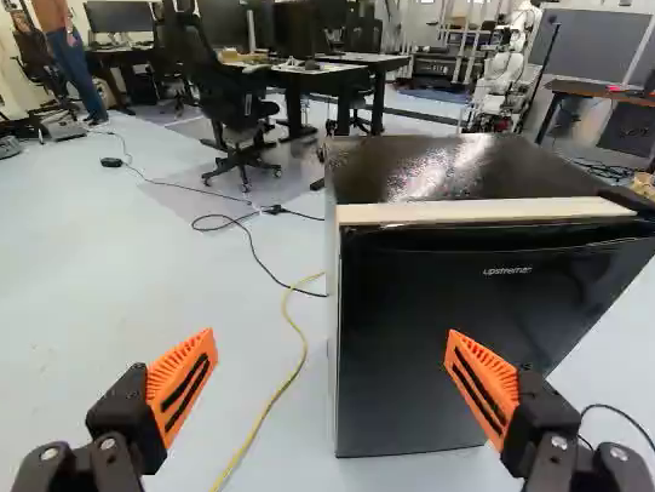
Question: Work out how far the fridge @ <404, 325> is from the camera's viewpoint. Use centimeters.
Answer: It's about 45 cm away.

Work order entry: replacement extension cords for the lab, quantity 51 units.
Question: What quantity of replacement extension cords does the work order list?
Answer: The work order lists 51 units.

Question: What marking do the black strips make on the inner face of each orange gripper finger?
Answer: Black stripes along the finger

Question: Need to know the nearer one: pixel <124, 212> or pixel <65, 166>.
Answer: That's pixel <124, 212>.

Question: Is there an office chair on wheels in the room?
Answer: Yes, there is a black office chair on wheels near the desks.

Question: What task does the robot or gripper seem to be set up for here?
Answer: Possibly opening the mini fridge

